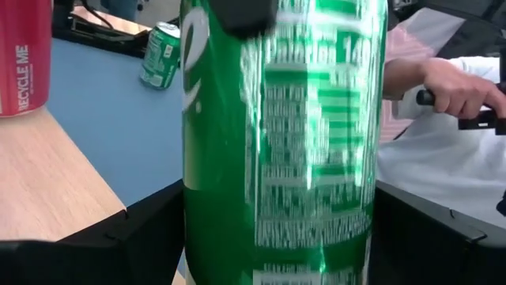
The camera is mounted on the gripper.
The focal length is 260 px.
Aiming the end effector at the red can requires, in the camera image, a move up.
With respect to the gripper tips, the lateral displacement of the red can is 178 mm left.
